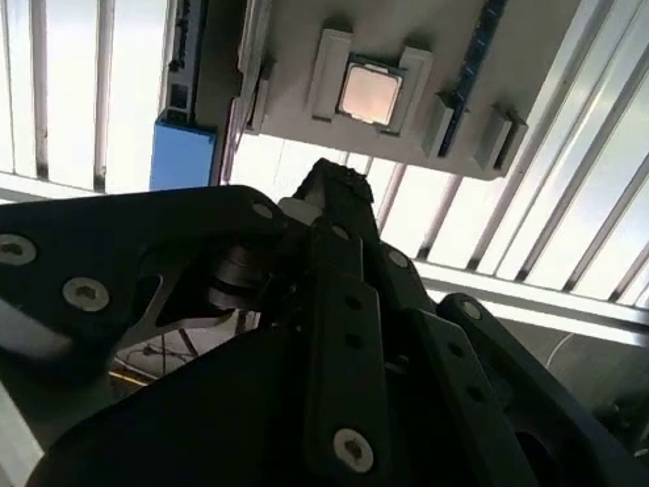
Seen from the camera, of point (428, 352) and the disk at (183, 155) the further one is the disk at (183, 155).
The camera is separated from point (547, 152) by 13.8 in.
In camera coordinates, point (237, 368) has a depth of 3.1 in.
